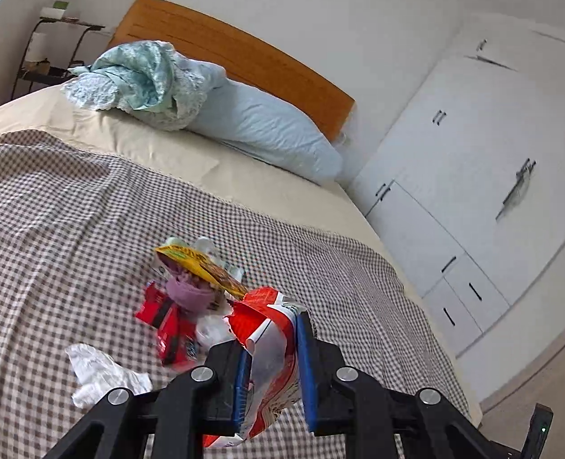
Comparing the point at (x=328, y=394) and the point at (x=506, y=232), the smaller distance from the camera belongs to the point at (x=328, y=394).
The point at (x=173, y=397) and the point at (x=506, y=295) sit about 60 inches from each other.
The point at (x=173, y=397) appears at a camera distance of 2 inches.
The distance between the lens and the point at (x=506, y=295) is 40 inches.
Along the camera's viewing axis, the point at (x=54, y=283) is 11 inches out.
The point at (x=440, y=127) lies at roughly 67 inches from the camera.
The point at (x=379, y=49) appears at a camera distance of 69 inches.
